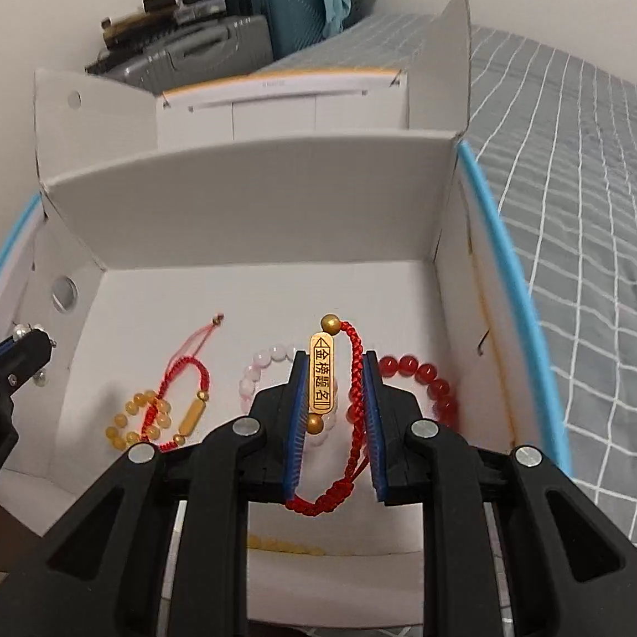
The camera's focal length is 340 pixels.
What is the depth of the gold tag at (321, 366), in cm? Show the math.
Real size ≈ 2.9 cm
Edge pixels: (321, 332), (321, 414)
Apparent size = 414 - 332 = 82 px
Distance from the camera = focal length · real size / apparent size = 340 · 2.9 / 82 = 12.0 cm
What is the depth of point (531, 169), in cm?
39.6
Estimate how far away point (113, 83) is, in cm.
28.1
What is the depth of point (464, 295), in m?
0.196
